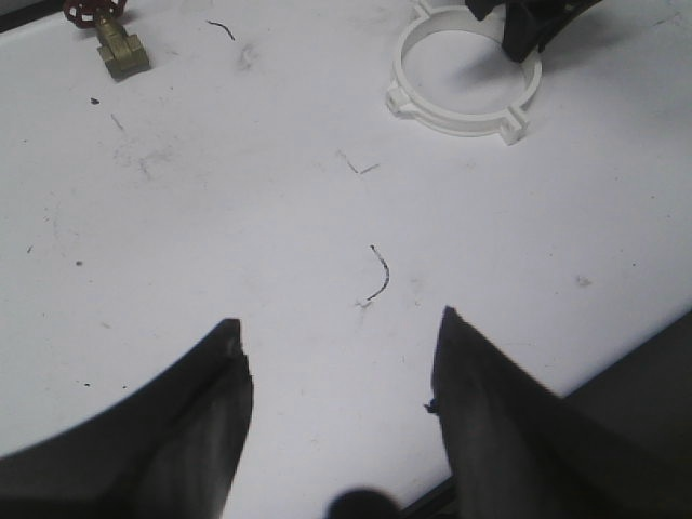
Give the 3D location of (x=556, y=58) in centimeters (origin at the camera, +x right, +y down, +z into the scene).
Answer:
(18.1, -15.3, 46.2)

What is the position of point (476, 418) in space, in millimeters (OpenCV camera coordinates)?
(23, 33, 95)

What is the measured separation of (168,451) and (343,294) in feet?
0.958

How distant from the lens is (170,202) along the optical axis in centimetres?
39.3

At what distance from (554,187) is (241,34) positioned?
29.3 cm

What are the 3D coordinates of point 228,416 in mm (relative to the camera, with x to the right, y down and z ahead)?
(-22, 34, 100)

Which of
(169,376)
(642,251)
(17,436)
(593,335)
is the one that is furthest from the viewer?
(642,251)

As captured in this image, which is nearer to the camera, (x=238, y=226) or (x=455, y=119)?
(x=238, y=226)

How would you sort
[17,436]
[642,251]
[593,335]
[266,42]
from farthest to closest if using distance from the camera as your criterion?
[266,42]
[642,251]
[593,335]
[17,436]

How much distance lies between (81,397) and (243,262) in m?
0.129

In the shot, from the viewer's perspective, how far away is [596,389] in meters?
0.338

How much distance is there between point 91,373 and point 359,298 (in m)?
0.177

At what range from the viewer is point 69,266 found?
369 millimetres

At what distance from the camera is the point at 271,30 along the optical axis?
0.469 meters

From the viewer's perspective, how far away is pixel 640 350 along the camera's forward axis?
0.350 metres

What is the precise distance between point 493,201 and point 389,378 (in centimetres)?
15.5

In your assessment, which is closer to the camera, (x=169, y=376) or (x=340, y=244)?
(x=169, y=376)

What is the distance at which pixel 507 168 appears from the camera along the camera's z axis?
1.350ft

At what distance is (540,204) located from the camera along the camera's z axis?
0.398m

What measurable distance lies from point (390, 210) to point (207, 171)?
0.470 feet

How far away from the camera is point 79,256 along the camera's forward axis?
372mm

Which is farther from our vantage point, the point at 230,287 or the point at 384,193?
the point at 384,193

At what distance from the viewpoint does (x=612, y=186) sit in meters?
0.406
